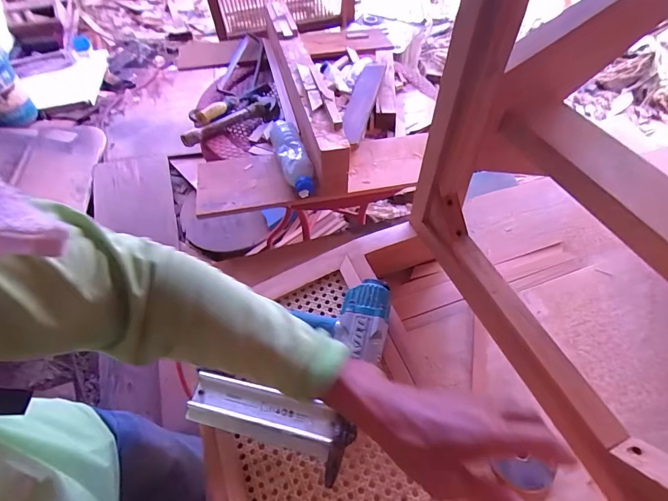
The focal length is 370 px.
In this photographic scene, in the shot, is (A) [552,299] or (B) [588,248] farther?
(B) [588,248]

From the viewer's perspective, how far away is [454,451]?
0.956 ft

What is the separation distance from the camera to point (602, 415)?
0.40 metres

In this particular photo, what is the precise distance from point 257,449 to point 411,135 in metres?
0.66

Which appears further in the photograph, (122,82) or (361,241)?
(122,82)

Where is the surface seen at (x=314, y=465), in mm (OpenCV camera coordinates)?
(-24, 268, 464)

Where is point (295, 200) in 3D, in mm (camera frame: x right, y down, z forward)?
(-70, -91, 676)

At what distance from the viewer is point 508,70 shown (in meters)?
0.42

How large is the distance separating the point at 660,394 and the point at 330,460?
51.1 cm

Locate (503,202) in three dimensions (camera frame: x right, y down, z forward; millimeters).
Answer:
(362, -102, 793)

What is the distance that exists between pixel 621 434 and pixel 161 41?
2.68 m

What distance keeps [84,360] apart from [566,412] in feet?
4.80

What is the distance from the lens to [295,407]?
462 mm

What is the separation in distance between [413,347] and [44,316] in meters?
0.48

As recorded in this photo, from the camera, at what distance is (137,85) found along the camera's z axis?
1921 millimetres

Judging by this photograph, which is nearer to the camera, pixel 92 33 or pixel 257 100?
pixel 257 100

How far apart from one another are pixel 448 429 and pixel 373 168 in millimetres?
531

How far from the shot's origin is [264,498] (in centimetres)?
45.6

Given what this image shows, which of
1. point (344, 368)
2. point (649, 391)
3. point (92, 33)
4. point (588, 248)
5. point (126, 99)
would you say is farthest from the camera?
point (92, 33)

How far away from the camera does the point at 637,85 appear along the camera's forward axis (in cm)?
205.2

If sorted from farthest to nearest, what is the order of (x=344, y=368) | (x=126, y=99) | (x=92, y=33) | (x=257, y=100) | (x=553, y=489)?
1. (x=92, y=33)
2. (x=126, y=99)
3. (x=257, y=100)
4. (x=553, y=489)
5. (x=344, y=368)

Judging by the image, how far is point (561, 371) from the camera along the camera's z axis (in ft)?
1.44

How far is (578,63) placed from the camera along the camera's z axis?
46.2cm
